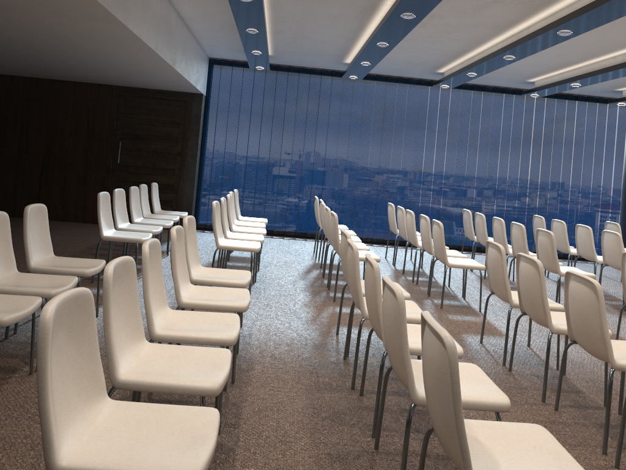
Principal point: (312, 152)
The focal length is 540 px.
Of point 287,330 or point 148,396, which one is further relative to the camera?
point 287,330

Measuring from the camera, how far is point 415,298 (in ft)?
19.6

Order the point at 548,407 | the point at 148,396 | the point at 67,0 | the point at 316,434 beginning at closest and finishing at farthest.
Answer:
1. the point at 316,434
2. the point at 148,396
3. the point at 548,407
4. the point at 67,0

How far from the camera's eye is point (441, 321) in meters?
5.12

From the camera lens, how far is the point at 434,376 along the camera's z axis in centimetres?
176

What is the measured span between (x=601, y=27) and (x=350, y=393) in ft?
15.8

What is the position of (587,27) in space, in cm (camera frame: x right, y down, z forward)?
(263, -119, 514)

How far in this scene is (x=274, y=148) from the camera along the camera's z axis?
32.3ft

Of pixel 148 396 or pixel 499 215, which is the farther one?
pixel 499 215

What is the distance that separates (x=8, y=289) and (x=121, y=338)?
1.35 m

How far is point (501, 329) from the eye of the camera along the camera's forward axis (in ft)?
16.5

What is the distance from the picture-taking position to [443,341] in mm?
1693

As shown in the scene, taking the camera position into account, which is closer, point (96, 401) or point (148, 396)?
point (96, 401)

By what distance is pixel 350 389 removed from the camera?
3.37 m

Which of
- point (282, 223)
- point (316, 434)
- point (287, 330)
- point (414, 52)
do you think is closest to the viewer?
point (316, 434)

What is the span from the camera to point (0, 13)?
4.69m

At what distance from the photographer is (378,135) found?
9984 millimetres

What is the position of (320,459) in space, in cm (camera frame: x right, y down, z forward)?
(4, 146, 254)

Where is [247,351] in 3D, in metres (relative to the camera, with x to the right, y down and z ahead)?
(-0.47, 1.44, 3.87)

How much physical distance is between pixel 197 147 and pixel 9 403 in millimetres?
6909

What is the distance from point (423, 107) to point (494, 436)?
332 inches

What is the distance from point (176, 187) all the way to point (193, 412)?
788cm

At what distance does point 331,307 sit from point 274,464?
2.84 m
